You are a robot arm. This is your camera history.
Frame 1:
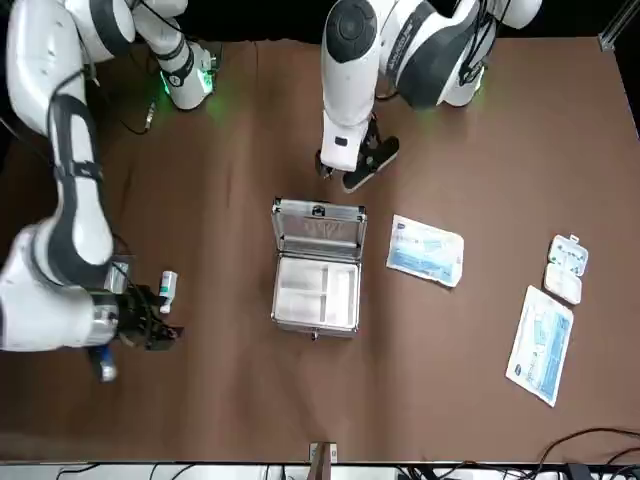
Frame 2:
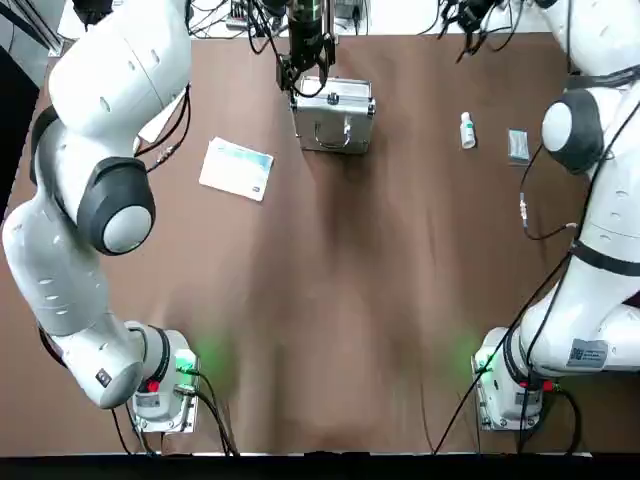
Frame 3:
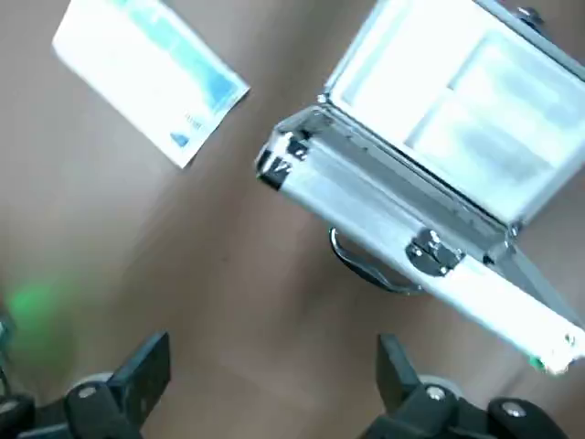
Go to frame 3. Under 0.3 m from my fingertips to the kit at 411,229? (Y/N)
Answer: Y.
